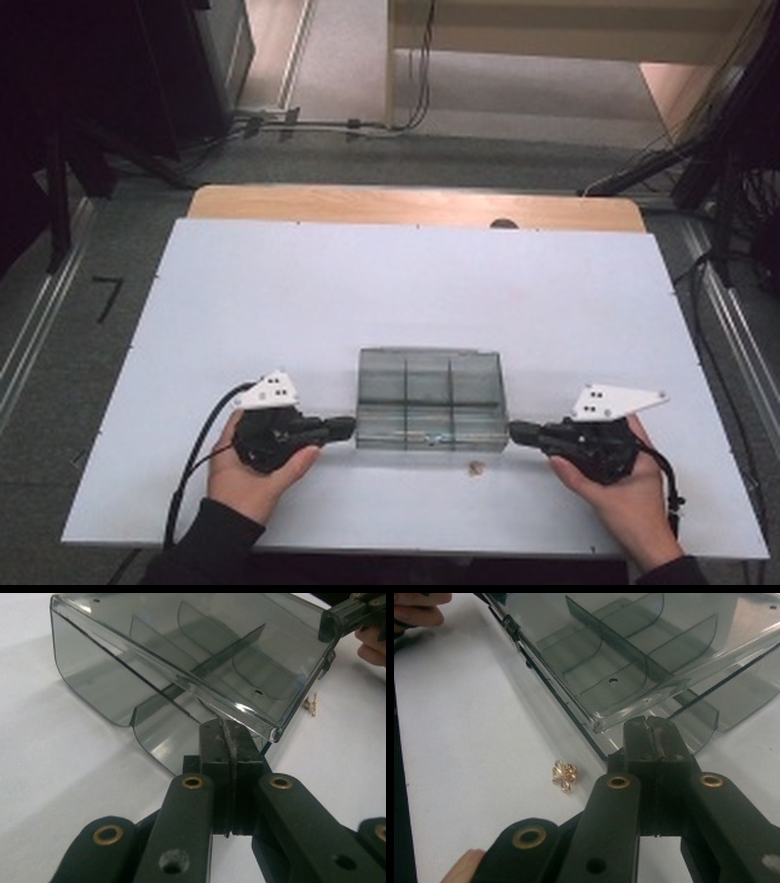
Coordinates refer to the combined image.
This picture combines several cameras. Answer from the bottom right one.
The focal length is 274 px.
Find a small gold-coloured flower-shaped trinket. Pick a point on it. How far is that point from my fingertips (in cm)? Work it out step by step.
Where the fingertips would meet: at (649, 757), depth ≈ 11.2 cm
Small gold-coloured flower-shaped trinket: at (565, 775), depth ≈ 15.2 cm
Forward = object depth - fingertip depth = 15.2 - 11.2 = 4.0 cm
Right of the fingertips ≈ -4.3 cm
Down from the fingertips ≈ 1.2 cm
Distance = sqrt(forward^2 + right^2 + down^2) = sqrt(4.0^2 + (-4.3)^2 + 1.2^2) = 6.0 cm
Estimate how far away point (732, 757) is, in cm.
14.8
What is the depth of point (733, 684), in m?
0.12
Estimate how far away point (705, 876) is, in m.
0.06
